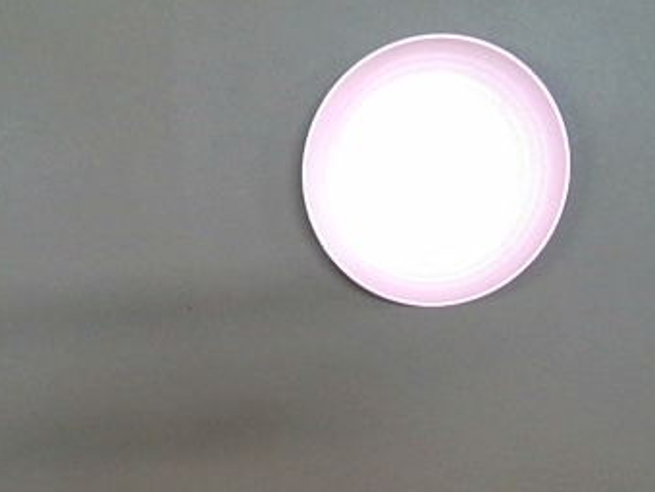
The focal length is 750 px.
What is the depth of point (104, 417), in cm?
64.3
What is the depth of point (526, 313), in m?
0.595
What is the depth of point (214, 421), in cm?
63.6
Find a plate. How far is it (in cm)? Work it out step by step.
Location: (436, 168)
Edge pixels: (436, 35), (436, 305)
Span in pixels = 305 - 35 = 270 px
Physical span: about 19.9 cm
Distance = focal length * physical span / span in pixels = 750 * 19.9 / 270 = 55.3 cm
